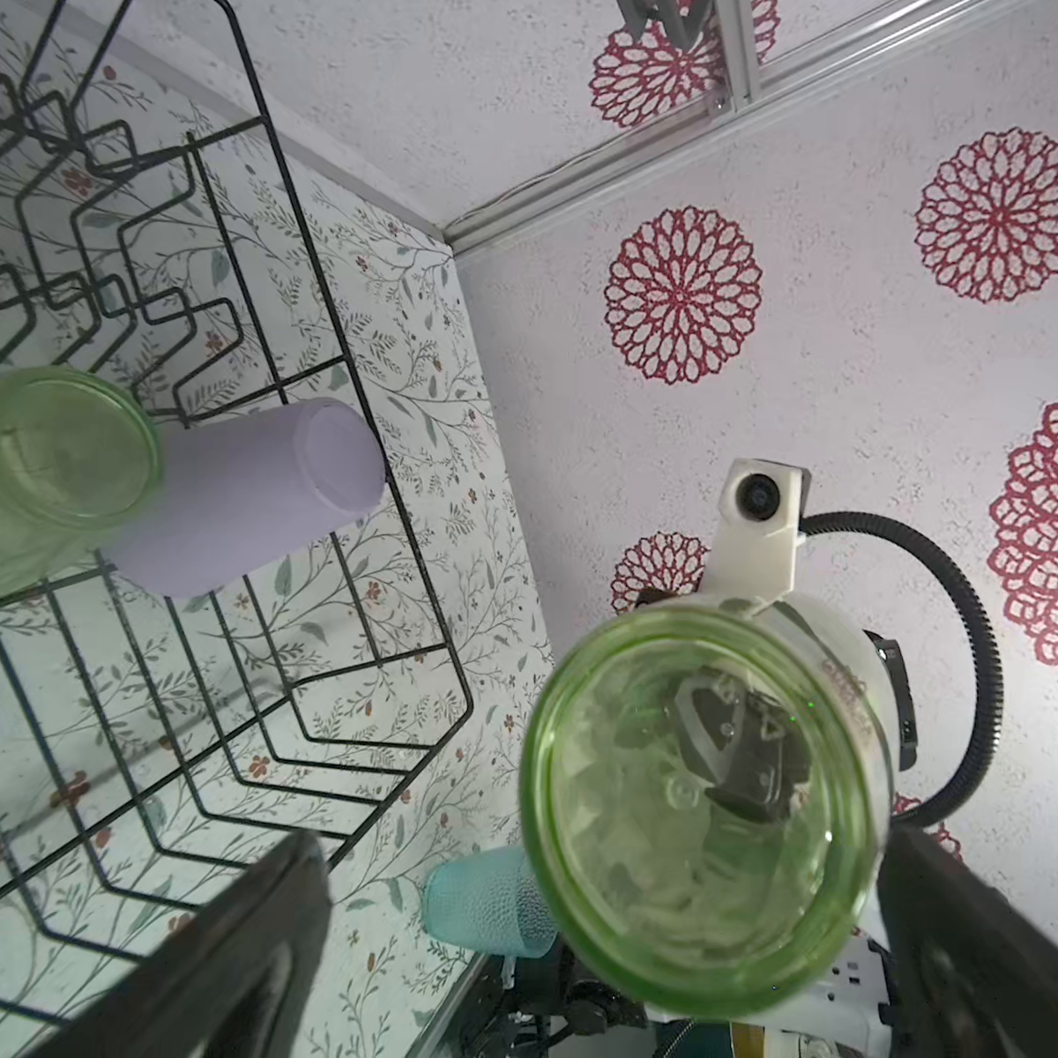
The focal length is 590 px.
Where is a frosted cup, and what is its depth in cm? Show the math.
Pixel: (277, 475)
Opposite edges: (104, 550), (367, 425)
Apparent size = sqrt((367 - 104)**2 + (550 - 425)**2) = 291 px
Physical size ~ 14.8 cm
Distance from the camera = focal length * physical size / apparent size = 590 * 14.8 / 291 = 30.0 cm
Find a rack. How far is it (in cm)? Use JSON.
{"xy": [130, 733], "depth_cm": 32.9}
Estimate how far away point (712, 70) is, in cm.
66.9
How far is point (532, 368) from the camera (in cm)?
85.4
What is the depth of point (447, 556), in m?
0.638
